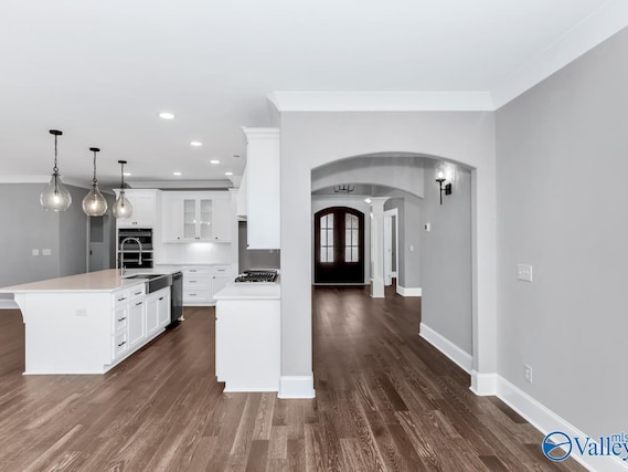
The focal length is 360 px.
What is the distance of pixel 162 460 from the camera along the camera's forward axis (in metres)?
2.20

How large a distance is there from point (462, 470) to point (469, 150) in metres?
2.42

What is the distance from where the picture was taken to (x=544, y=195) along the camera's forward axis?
258cm

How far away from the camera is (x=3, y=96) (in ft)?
10.0

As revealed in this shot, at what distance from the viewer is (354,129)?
315cm

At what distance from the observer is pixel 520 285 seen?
2.86m

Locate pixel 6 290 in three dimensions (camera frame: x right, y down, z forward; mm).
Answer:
(-3075, 539, 3488)

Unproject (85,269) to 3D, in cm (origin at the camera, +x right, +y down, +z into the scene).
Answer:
(-499, 72, 768)

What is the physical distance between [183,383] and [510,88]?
3836 millimetres

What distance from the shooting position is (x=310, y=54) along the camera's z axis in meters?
2.43

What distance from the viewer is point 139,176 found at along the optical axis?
6919 millimetres

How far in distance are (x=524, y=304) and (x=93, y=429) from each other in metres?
3.34

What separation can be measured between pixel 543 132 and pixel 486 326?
1.64 m

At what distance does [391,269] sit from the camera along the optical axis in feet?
35.3

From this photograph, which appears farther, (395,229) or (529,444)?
(395,229)

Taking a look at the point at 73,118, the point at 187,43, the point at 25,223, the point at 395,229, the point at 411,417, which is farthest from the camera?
the point at 395,229

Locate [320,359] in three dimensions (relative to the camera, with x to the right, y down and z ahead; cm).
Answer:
(7, 139, 405)

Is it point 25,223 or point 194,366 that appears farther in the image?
point 25,223

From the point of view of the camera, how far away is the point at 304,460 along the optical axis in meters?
2.21

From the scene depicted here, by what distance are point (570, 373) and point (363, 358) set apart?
2.11 m

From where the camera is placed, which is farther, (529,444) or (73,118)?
(73,118)

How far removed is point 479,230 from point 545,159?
2.64ft

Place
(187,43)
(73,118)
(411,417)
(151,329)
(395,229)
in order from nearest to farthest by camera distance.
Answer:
(187,43) < (411,417) < (73,118) < (151,329) < (395,229)
